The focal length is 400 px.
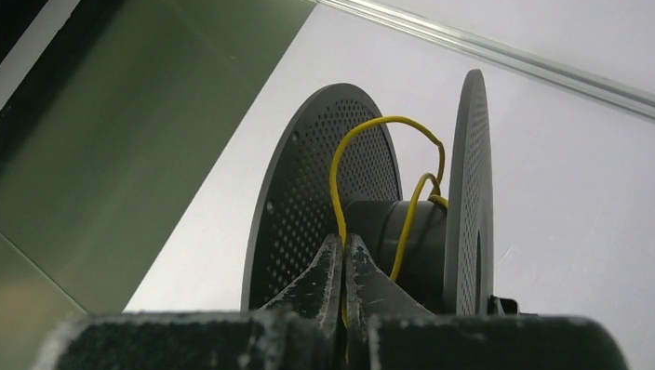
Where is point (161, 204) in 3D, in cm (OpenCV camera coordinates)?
(-50.5, 5.9, 124.2)

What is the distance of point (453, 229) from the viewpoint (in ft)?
0.508

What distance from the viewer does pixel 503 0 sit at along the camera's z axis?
63.8cm

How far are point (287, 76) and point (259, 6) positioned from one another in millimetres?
620

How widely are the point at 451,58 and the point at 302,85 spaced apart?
0.308 meters

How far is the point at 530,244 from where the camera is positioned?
652mm

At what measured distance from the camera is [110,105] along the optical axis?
1.406 m

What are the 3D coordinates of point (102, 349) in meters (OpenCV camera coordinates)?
(-0.019, 0.014, 0.033)

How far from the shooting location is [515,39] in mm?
698

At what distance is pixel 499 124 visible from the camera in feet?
2.380

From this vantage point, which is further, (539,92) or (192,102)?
(192,102)

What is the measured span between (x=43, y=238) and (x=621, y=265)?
1.565m

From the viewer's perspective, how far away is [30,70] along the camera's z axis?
4.780 feet

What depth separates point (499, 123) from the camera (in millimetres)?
726

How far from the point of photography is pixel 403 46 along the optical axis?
32.17 inches

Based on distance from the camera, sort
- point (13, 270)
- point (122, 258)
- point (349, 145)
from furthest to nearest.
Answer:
point (13, 270), point (122, 258), point (349, 145)

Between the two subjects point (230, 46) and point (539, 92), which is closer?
point (539, 92)

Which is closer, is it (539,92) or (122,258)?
(539,92)

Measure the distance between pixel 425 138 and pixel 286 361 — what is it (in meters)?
0.747

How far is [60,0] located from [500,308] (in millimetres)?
1697

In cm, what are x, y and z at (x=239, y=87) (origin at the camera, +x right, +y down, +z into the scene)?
(-27.7, -30.7, 129.4)

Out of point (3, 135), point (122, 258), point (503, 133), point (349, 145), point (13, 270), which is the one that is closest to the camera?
point (349, 145)

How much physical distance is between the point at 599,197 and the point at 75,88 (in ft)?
5.283
